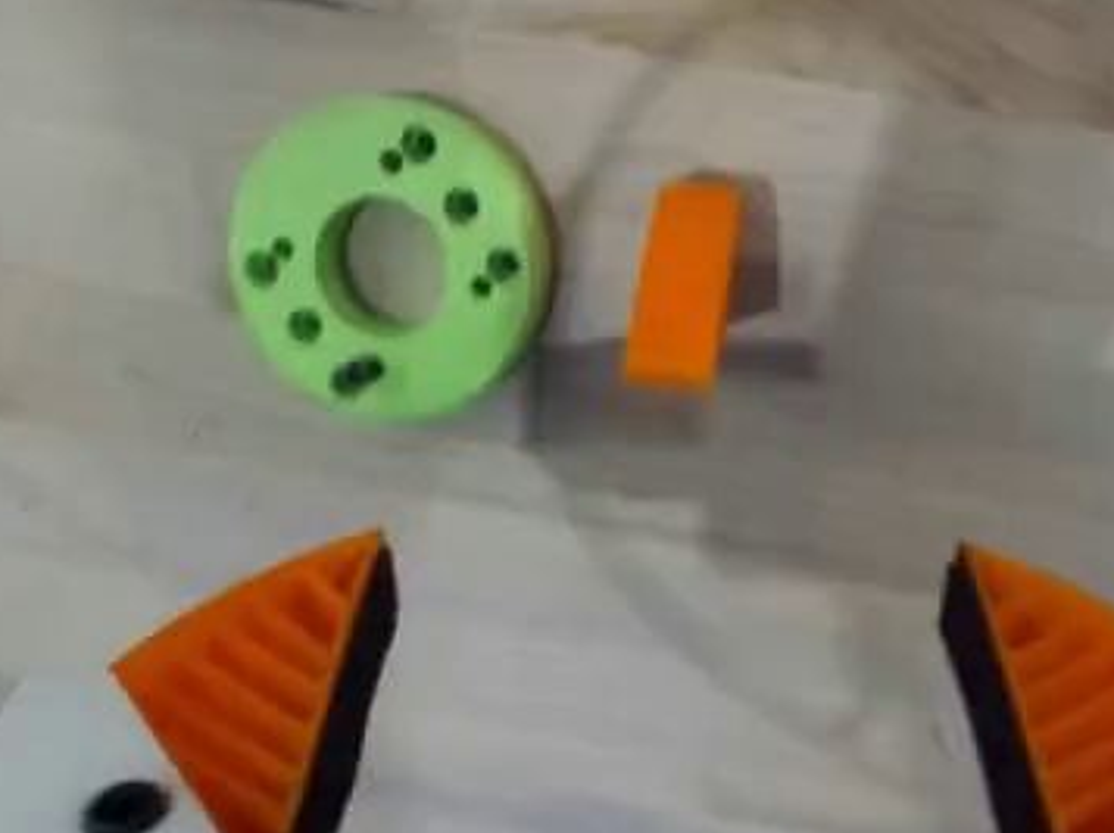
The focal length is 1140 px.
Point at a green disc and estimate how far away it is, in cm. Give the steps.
Location: (382, 148)
Edges: (229, 258), (550, 258)
Size in pixels = 550 - 229 = 321 px
True size: about 9.0 cm
Distance from the camera = focal length * true size / size in pixels = 1140 * 9.0 / 321 = 32.0 cm
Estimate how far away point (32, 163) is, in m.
0.340
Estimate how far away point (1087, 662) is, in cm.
15.2
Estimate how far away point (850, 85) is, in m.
0.309
